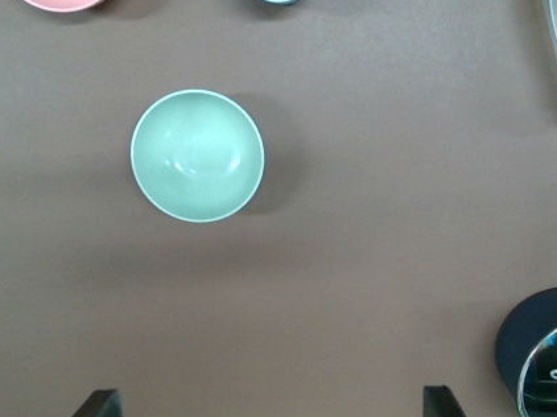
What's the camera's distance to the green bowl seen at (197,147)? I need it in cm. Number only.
54.7
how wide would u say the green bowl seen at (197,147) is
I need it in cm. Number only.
13.3
